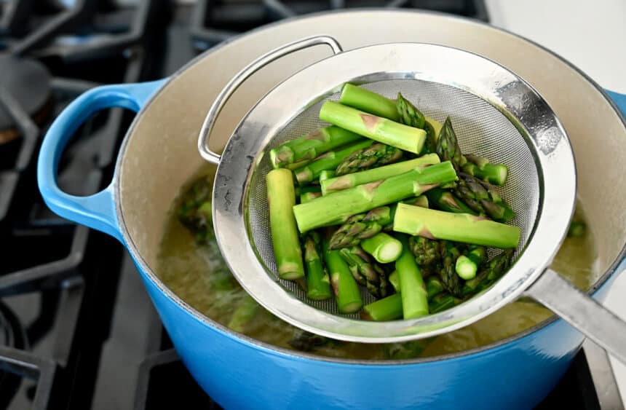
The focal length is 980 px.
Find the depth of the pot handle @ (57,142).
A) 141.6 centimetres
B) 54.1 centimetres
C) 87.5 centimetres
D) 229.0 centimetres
B
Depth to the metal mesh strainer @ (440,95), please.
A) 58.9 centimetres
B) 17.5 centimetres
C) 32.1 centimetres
A
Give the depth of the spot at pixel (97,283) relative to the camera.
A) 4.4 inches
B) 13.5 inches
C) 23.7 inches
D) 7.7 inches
C
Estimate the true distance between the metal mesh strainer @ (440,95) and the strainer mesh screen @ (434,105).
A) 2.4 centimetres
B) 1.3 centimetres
B
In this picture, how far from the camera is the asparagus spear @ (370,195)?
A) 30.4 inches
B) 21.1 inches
B
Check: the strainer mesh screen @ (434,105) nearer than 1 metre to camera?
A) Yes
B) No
A
